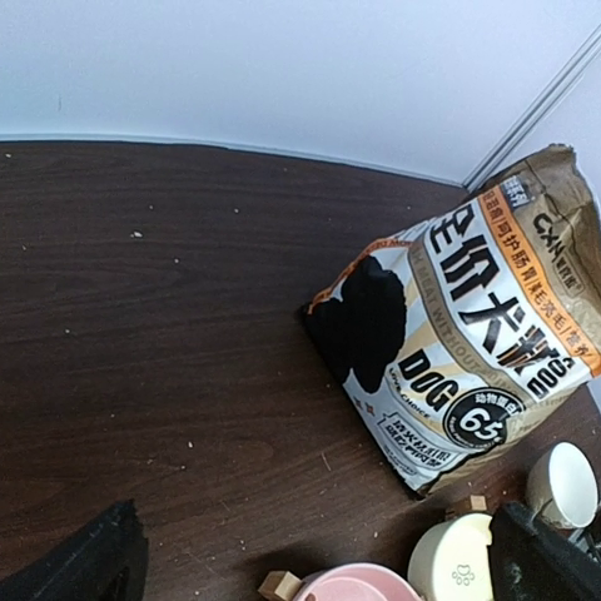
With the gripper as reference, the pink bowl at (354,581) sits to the right.
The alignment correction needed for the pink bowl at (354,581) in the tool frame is 3.1 cm to the right and 23.4 cm down.
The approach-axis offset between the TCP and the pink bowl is 11.7 cm.
